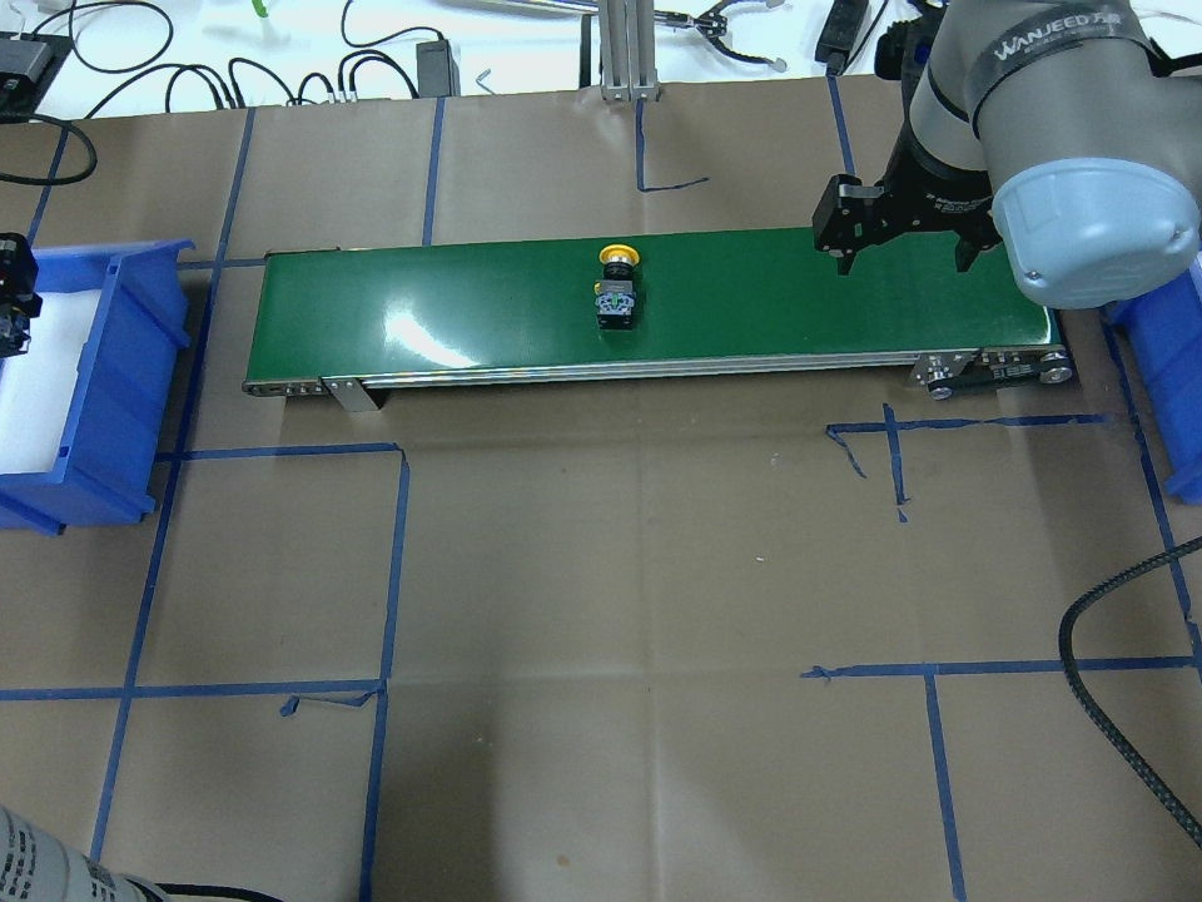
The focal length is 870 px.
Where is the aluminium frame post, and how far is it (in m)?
(629, 75), 1.038 m
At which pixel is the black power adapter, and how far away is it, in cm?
(438, 72), 120.9 cm
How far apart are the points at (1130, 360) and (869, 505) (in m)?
0.319
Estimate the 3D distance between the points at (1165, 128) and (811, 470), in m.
0.520
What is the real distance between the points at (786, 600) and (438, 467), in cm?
36.7
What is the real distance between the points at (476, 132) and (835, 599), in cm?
69.8
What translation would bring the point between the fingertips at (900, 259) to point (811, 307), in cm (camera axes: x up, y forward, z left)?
-0.9, 17.2, 3.4
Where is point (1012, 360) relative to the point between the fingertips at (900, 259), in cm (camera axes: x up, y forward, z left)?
-6.4, 14.8, -15.3
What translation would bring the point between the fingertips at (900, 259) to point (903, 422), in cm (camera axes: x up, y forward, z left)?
-12.2, 18.7, -6.1
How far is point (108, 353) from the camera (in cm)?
81.5
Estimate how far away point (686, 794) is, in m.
0.744
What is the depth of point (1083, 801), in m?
0.725
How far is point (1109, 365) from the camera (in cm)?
89.0
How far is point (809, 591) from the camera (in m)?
0.811
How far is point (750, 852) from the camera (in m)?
0.719
